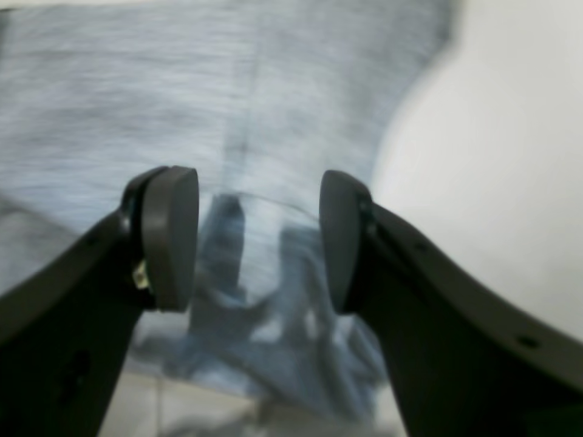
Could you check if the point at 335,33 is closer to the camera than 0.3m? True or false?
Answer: True.
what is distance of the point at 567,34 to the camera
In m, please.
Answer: Depth: 0.158m.
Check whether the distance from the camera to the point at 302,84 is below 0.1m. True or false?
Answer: False.
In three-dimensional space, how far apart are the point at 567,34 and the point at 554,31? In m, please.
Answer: Best guess: 0.006m.
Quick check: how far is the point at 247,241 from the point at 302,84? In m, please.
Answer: Roughly 0.082m.
